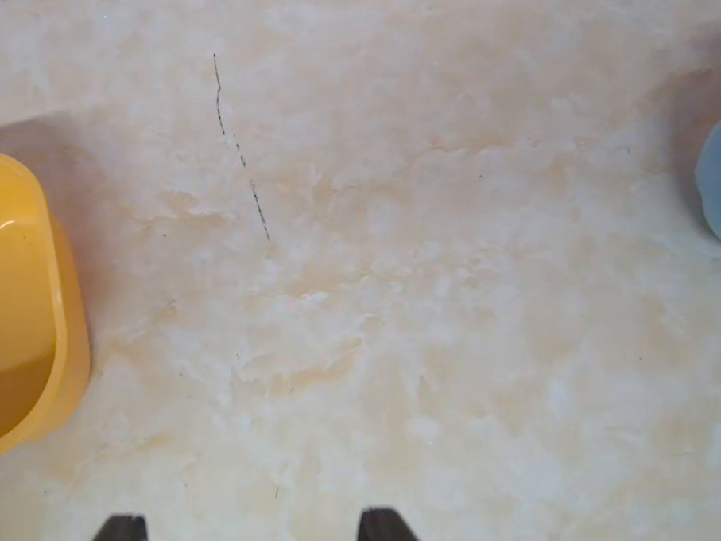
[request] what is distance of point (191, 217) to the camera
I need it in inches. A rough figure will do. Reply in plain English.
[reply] In this image, the depth of point (191, 217) is roughly 14 in.
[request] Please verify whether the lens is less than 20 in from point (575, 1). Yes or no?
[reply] Yes
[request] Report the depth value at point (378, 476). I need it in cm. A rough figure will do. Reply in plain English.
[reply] Point (378, 476) sits 31 cm from the camera.
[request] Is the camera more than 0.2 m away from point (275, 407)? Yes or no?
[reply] Yes
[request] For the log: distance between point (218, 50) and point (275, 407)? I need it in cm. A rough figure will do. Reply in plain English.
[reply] From point (218, 50) to point (275, 407) it is 25 cm.
